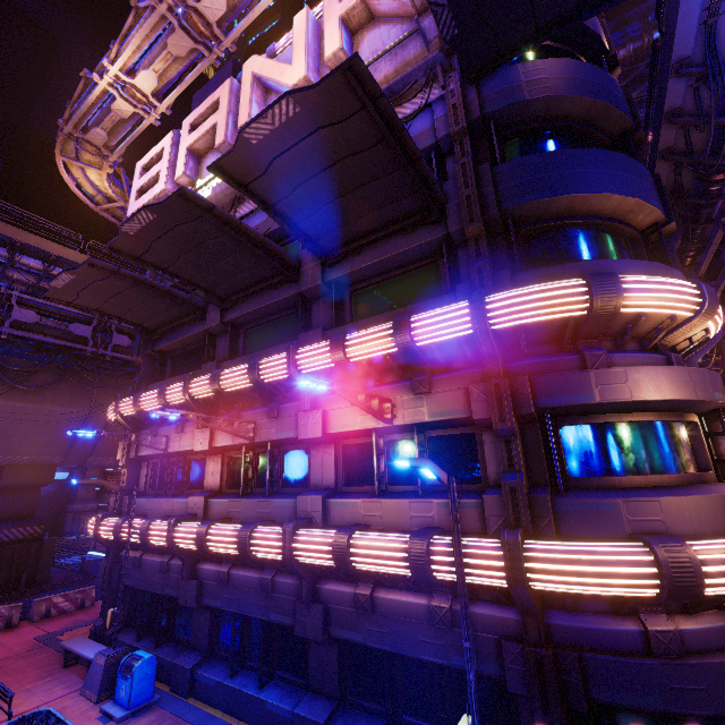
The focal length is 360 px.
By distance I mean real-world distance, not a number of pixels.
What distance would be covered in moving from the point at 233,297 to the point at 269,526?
26.3 ft

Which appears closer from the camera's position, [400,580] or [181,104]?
[400,580]

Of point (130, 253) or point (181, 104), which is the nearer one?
point (130, 253)

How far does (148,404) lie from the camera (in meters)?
14.0

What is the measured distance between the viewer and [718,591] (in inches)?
216

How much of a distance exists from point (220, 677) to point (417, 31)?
61.6ft

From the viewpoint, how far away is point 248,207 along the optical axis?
1425cm

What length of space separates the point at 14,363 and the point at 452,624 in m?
28.0

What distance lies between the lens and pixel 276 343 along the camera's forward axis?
1297cm

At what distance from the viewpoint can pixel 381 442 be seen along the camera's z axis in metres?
9.45

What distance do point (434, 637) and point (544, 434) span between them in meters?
4.64

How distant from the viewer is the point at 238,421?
11.0 meters

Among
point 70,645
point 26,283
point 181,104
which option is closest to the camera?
point 70,645

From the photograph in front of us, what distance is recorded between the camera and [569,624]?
621cm

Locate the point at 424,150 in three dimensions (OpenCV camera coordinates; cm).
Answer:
(177, -608, 1038)

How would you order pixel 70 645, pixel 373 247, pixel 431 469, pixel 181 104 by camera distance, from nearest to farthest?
pixel 431 469
pixel 373 247
pixel 70 645
pixel 181 104

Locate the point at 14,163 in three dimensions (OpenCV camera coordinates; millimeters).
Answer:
(-60599, -34586, 63062)

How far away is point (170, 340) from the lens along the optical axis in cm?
1580

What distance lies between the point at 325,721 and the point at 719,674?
294 inches

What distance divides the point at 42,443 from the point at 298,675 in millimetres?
24633

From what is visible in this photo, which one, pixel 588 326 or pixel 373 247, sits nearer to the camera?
pixel 588 326

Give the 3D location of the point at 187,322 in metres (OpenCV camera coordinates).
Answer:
(-7.38, -1.70, 15.28)

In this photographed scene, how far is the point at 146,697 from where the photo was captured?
33.2ft
